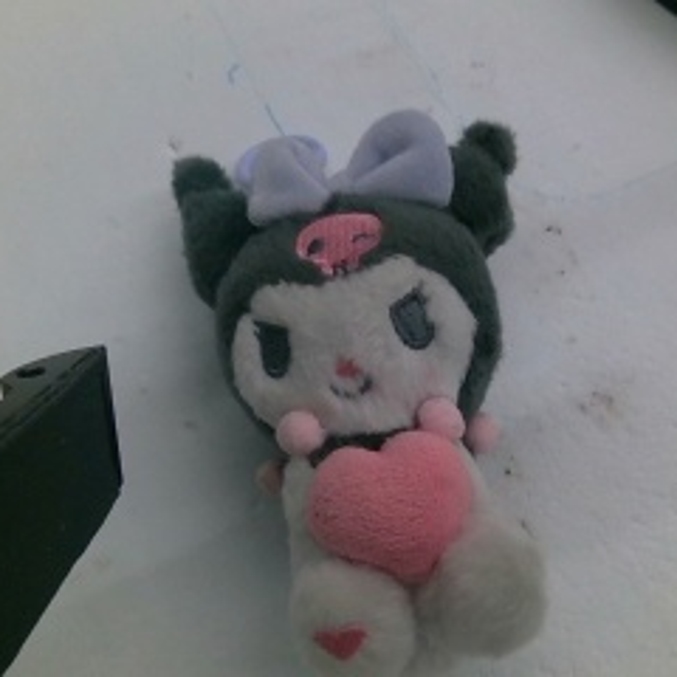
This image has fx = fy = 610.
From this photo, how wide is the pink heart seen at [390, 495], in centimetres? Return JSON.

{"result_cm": 2.6}

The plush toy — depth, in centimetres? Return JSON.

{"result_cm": 12.4}

